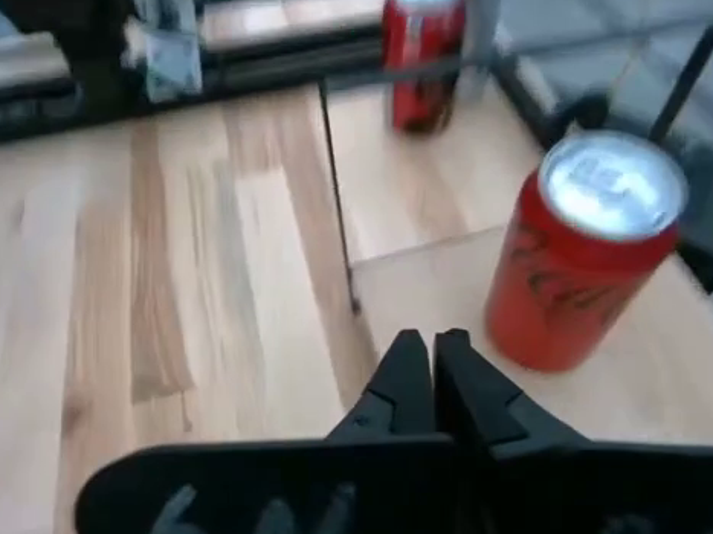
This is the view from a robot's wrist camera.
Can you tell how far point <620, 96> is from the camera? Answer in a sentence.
Its depth is about 172.9 cm.
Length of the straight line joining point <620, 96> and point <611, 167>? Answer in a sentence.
I get 184.2 cm.
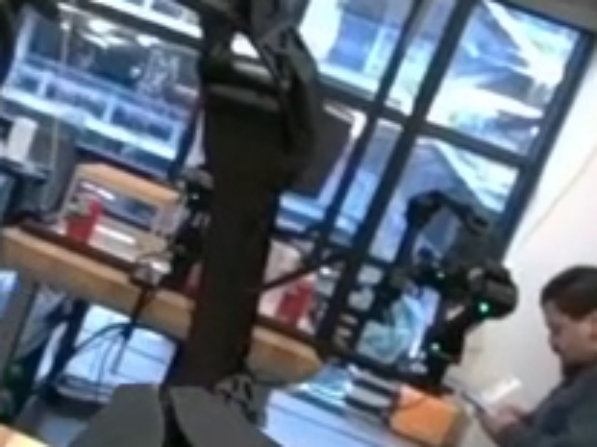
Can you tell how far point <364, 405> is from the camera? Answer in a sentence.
Its depth is about 381.7 cm.
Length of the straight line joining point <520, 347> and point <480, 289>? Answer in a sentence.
I get 153.1 cm.
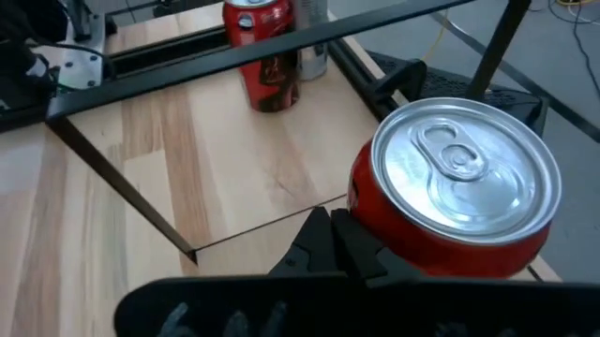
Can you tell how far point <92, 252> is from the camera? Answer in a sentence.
Its depth is about 26.8 cm.
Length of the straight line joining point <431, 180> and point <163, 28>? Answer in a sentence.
I get 51.3 cm.
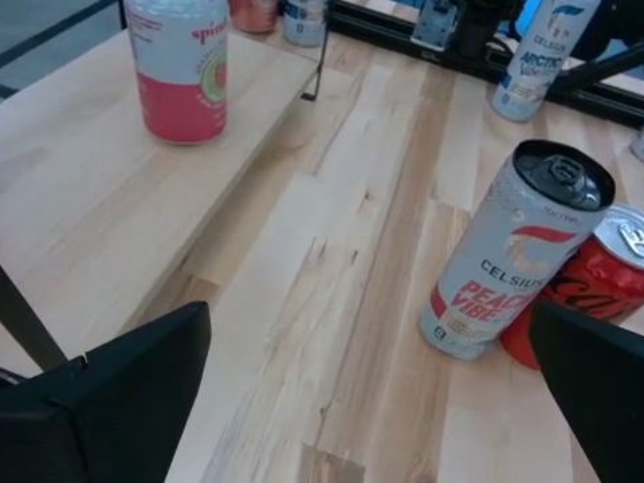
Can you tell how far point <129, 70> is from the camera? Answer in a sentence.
Its depth is about 40.8 cm.
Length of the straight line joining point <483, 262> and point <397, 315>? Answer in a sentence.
I get 10.6 cm.
